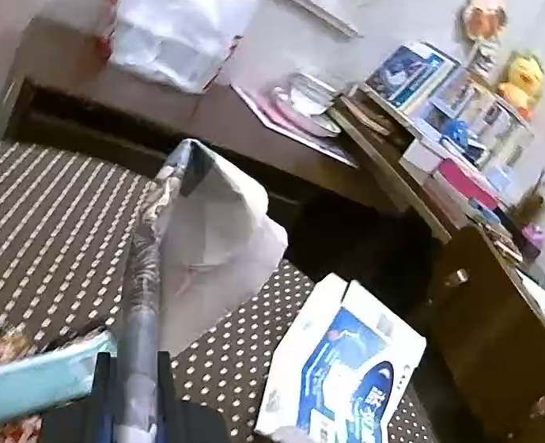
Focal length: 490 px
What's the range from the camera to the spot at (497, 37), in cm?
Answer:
147.1 cm.
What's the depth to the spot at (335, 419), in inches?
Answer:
13.1 in.
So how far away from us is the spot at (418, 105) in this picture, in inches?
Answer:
51.2 in.
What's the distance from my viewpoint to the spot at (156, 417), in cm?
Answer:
8.2 cm.
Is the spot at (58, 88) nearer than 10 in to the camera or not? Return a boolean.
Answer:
False
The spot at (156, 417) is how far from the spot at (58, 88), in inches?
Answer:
27.3 in.
